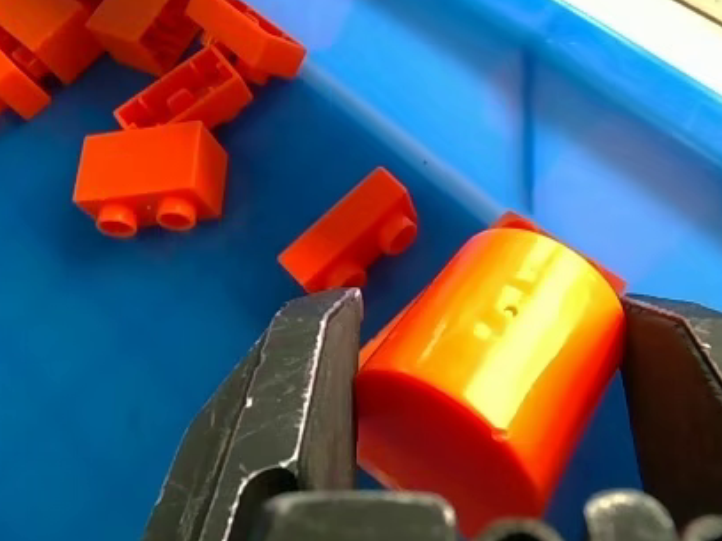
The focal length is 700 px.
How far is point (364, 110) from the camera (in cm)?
18.2
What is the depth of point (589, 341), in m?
0.10
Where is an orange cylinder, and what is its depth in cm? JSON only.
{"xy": [490, 362], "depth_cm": 8.8}
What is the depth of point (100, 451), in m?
0.16
